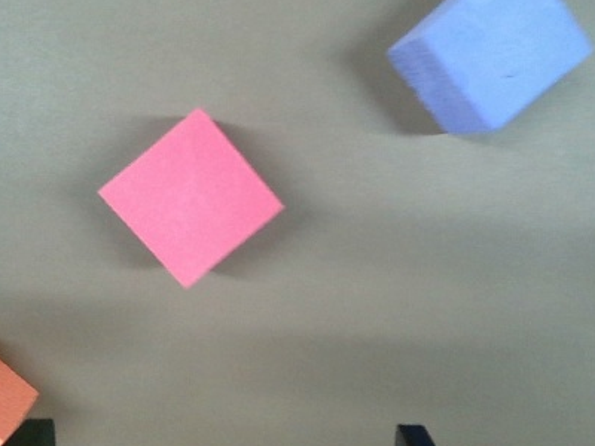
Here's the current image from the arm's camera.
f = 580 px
Pixel (554,431) vs pixel (97,73): is the first one farther from the camera?
=> Yes.
From this vantage point, how far off is pixel (51,326)? Roughly is fine.
=> I'd say 0.32 metres.
From where this photo was taken, how far away is pixel (219,412)? Roughly is fine.
=> That's 0.34 metres.
From this vantage point, how far off is pixel (292,191)? Roughly is fine.
=> It's roughly 0.33 metres from the lens.
Give me the depth of pixel (171,350). Roughly is fine.
=> That's 0.33 metres.
